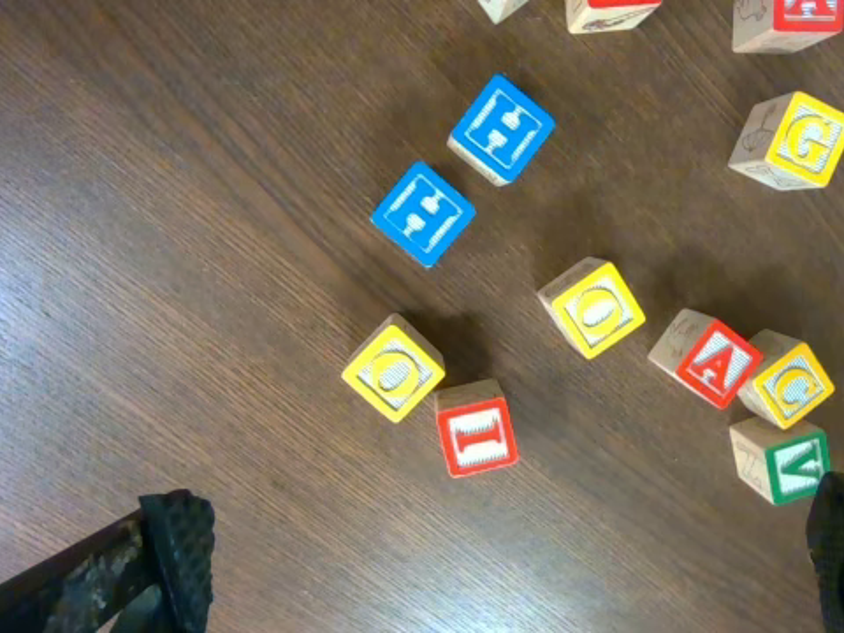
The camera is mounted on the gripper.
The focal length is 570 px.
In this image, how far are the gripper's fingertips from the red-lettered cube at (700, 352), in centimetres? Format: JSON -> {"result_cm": 17.4}
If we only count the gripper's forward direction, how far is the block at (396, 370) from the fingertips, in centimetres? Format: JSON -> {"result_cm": 12.6}
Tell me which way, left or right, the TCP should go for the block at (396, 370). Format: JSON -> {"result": "left"}
